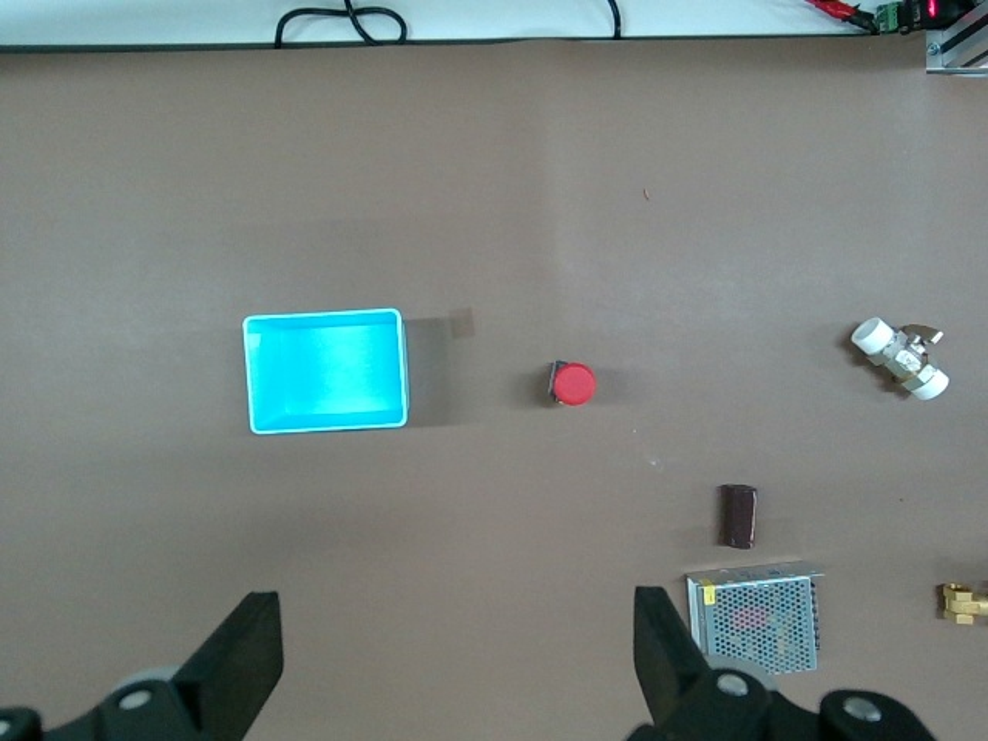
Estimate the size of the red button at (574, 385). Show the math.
Physical size ≈ 3.8 cm
Endpoints: (574, 363), (574, 405)
Size in the image = 405 - 363 = 42 px
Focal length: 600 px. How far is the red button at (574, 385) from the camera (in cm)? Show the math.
Distance = focal length * physical size / size in the image = 600 * 3.8 / 42 = 54.3 cm
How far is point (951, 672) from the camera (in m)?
0.638
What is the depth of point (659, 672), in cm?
12.4
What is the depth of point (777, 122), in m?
0.610
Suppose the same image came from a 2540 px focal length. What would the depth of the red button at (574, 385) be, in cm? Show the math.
Distance = focal length * physical size / size in the image = 2540 * 3.8 / 42 = 229.8 cm
